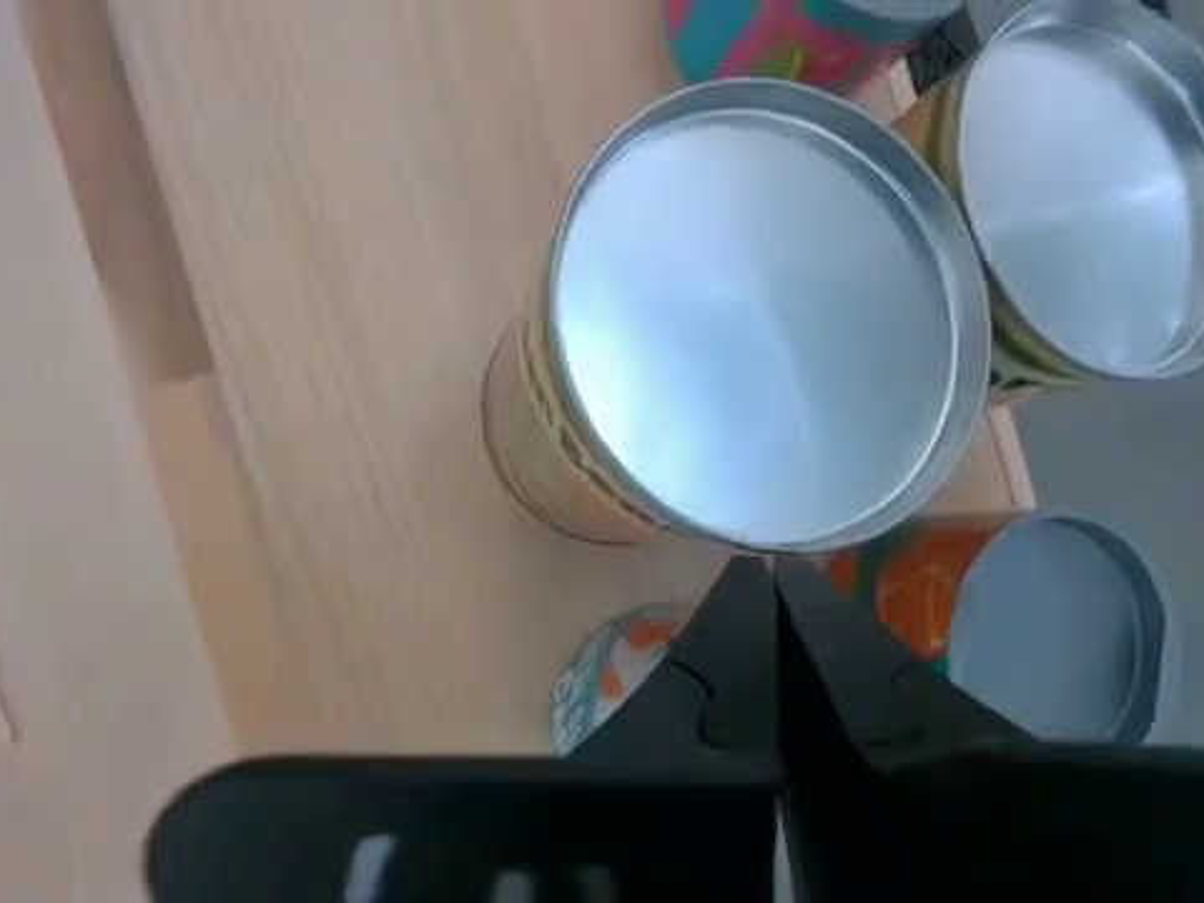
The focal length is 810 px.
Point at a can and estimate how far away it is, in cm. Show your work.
Pixel: (738, 367)
Edge pixels: (727, 543), (751, 80)
Span in pixels = sqrt((751 - 727)^2 + (543 - 80)^2) = 464 px
Actual span ≈ 6.3 cm
Depth = focal length * actual span / span in pixels = 810 * 6.3 / 464 = 11.0 cm
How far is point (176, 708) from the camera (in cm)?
19.9
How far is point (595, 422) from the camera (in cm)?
10.4
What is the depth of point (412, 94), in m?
0.19
